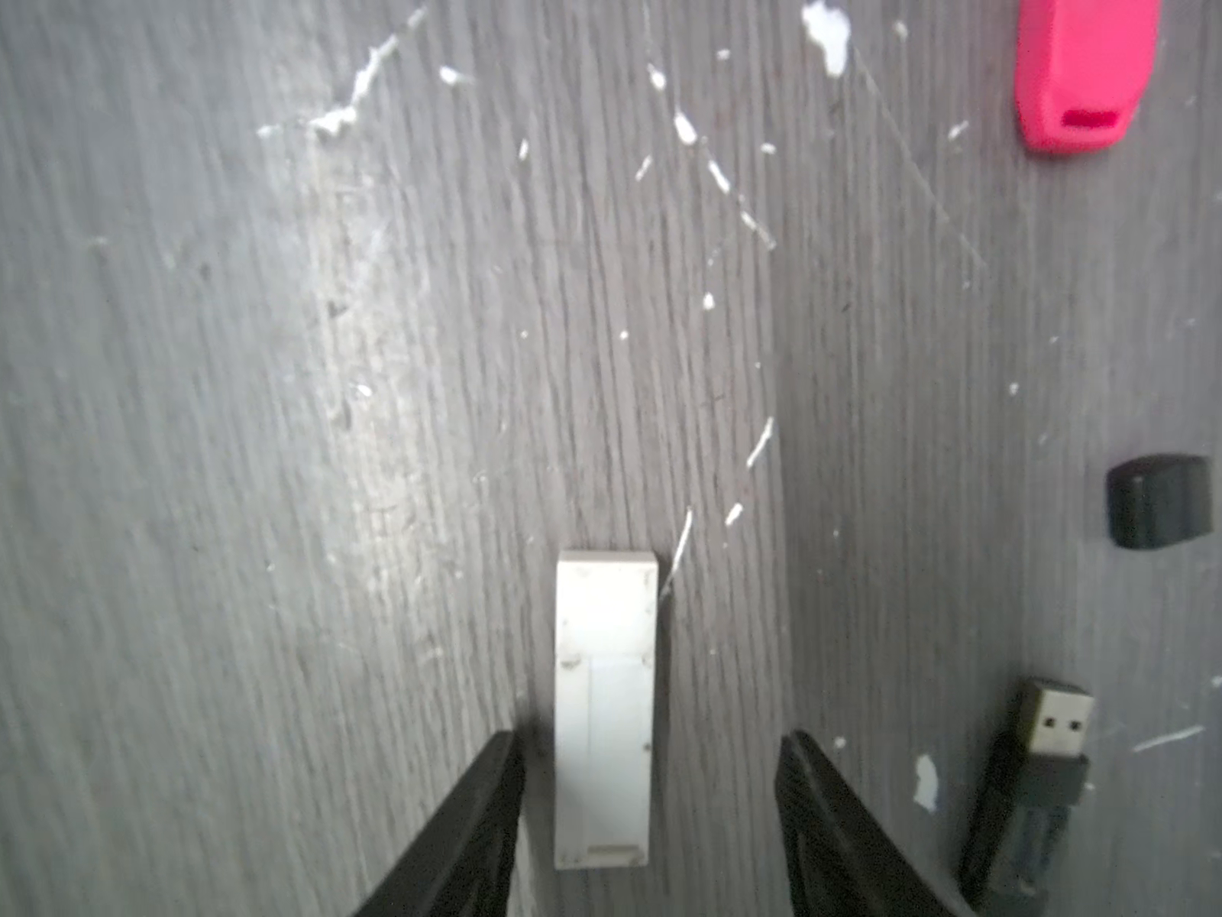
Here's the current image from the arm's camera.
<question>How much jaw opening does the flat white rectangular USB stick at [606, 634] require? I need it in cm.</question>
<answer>~1.8 centimetres.</answer>
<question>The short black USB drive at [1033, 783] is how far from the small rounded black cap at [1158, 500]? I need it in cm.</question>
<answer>~5.7 centimetres.</answer>
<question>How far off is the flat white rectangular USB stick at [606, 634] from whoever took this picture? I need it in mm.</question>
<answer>~89 millimetres.</answer>
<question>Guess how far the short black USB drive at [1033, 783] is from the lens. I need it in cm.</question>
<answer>~10.2 centimetres.</answer>
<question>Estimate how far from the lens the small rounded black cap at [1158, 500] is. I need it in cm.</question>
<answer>~9.6 centimetres.</answer>
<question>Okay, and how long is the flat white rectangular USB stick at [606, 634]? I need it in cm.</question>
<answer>~5.6 centimetres.</answer>
